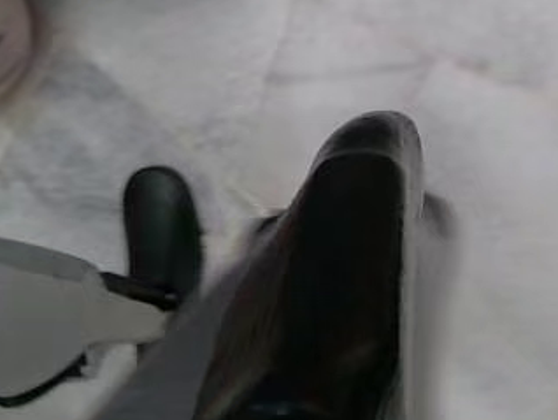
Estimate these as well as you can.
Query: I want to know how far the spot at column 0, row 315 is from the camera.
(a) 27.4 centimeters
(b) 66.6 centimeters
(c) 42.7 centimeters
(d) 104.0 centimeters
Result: c
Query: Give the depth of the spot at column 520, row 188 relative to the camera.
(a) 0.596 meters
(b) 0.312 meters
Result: a
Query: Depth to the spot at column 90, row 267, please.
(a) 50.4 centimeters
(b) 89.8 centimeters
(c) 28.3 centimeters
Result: a
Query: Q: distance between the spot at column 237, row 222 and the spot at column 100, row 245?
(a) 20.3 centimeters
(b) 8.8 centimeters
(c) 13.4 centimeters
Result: c
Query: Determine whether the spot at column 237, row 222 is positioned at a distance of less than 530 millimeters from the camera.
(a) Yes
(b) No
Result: b
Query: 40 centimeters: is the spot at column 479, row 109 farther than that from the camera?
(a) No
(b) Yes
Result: b
